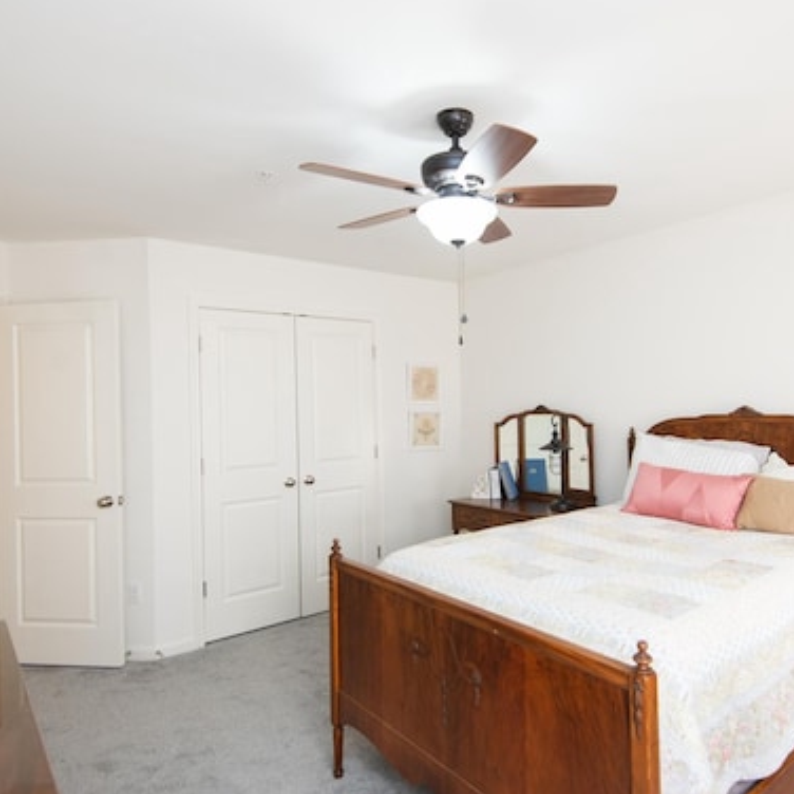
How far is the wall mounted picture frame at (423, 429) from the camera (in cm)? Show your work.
Opposite edges: (425, 410), (425, 449)
Physical size ≈ 31.4 cm
Size in pixels = 449 - 410 = 39 px
Focal length ≈ 630 px
Distance from the camera = focal length * physical size / size in pixels = 630 * 31.4 / 39 = 507.2 cm
